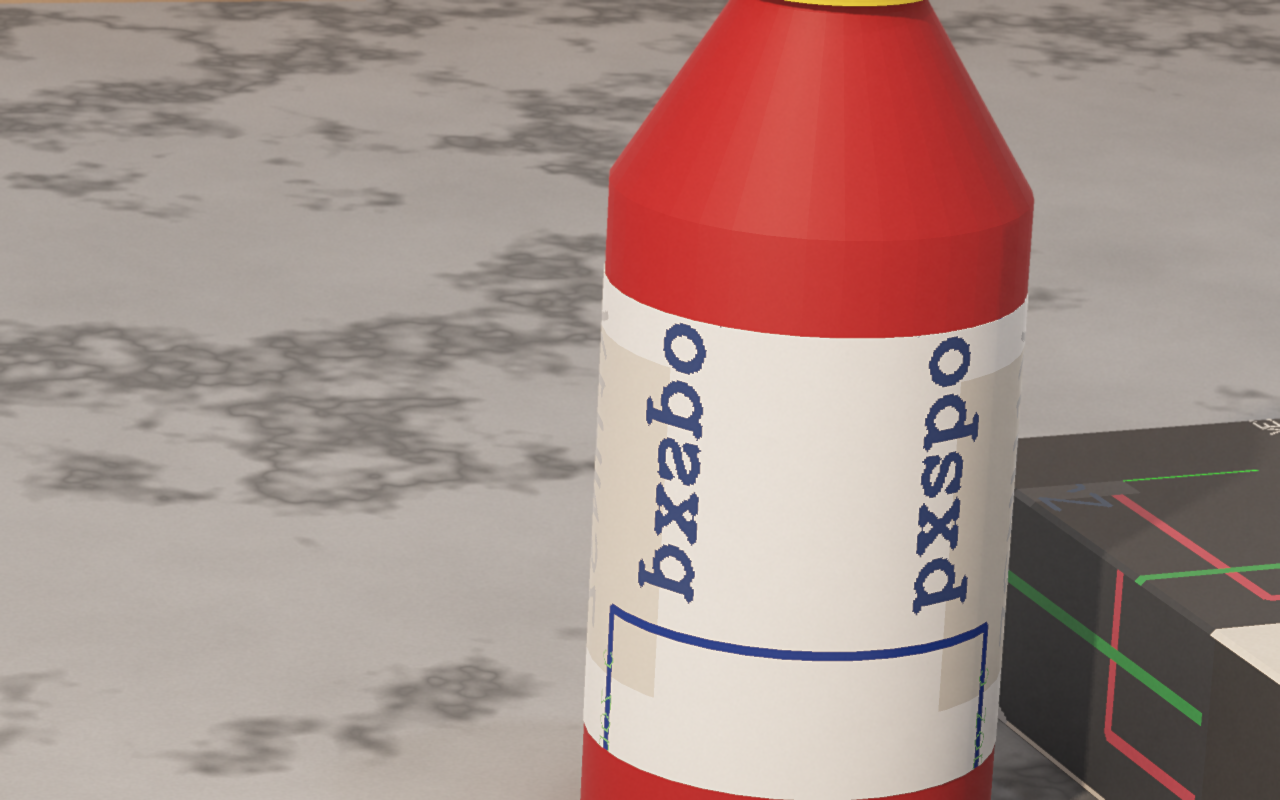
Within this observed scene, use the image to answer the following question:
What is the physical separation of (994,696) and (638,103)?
0.45 m

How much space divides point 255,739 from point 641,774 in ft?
0.24

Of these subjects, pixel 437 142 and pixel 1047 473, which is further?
pixel 437 142

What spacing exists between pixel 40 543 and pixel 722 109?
19.6 centimetres

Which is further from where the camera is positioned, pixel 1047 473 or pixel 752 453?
pixel 1047 473

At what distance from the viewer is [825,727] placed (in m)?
0.68

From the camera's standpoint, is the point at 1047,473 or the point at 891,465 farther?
the point at 1047,473

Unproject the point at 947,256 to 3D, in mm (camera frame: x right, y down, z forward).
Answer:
(41, -19, 664)

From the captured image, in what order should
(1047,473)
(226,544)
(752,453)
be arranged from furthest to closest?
(226,544)
(1047,473)
(752,453)

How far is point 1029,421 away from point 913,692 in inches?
9.12

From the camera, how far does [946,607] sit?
0.68 metres

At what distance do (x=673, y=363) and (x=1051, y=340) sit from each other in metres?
0.30

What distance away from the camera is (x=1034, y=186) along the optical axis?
42.31 inches

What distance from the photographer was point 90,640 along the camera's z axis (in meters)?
0.77

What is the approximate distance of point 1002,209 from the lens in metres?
0.67

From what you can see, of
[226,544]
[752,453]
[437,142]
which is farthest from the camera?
[437,142]

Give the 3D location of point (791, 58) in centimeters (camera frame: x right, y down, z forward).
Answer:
(2.0, -4.6, 66.6)

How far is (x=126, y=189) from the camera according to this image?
1.04 m

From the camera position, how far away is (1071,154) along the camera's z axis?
1.10m

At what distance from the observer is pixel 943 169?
2.185ft

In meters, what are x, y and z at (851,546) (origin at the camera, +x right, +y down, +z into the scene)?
(0.029, 0.020, 0.672)

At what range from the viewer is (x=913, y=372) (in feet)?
2.19
